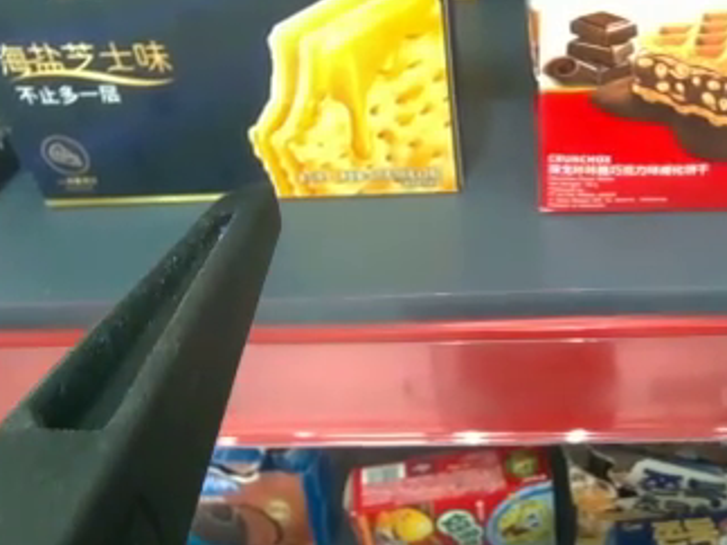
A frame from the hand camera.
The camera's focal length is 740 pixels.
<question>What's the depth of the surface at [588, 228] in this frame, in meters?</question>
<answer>I'd estimate 0.254m.</answer>
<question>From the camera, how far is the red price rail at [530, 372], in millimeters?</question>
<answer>Close to 226mm.</answer>
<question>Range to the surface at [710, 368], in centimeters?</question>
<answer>Close to 21.6cm.</answer>
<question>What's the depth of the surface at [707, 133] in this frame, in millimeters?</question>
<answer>231mm from the camera.</answer>
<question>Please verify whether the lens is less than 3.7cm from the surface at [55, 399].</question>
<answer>nope</answer>
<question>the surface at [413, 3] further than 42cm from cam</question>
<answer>nope</answer>
